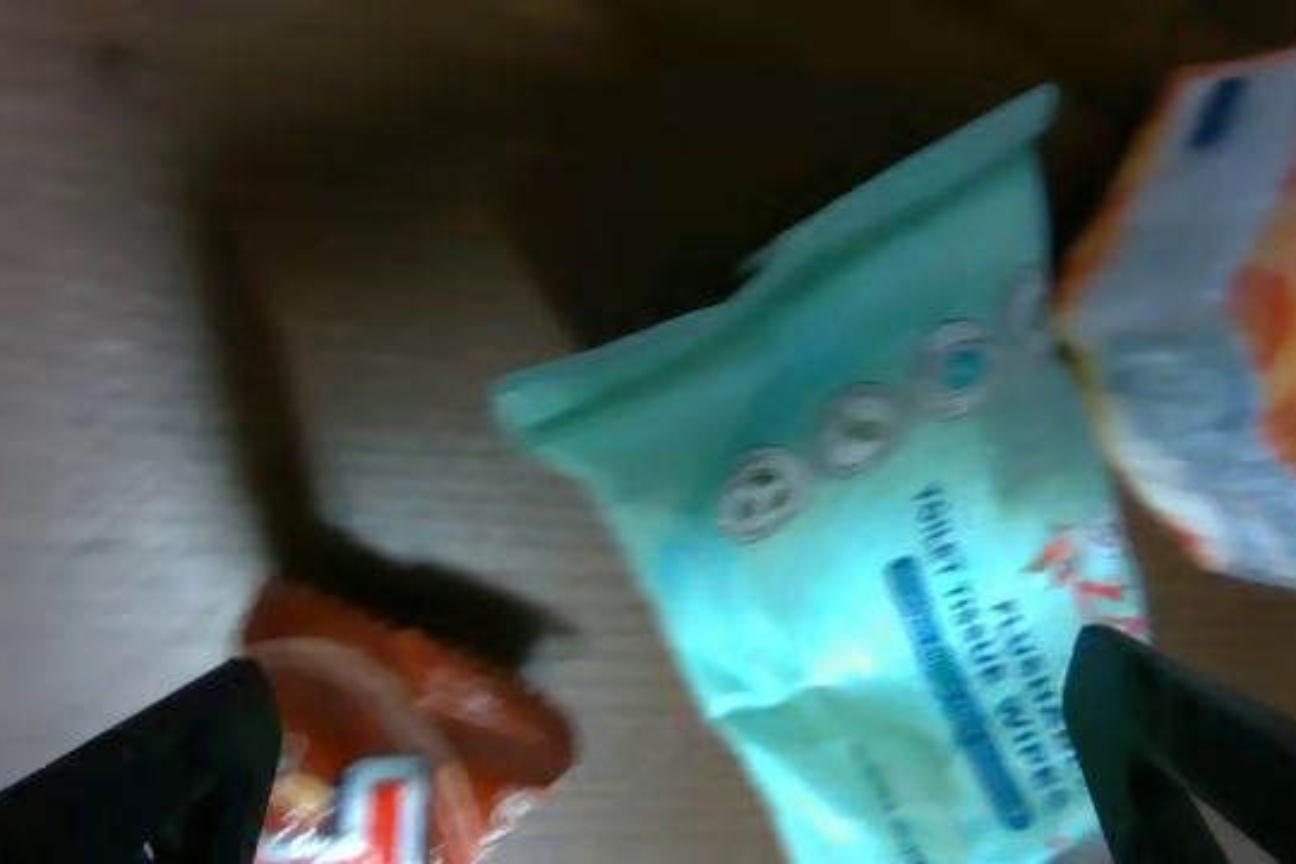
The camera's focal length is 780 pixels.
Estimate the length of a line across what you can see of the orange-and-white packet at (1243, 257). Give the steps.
True span ≈ 8.3 cm
Opposite edges: (1243, 61), (1243, 577)
Span in pixels = 577 − 61 = 516 px
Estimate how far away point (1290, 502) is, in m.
0.12
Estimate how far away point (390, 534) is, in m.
0.12
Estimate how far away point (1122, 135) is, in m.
0.13
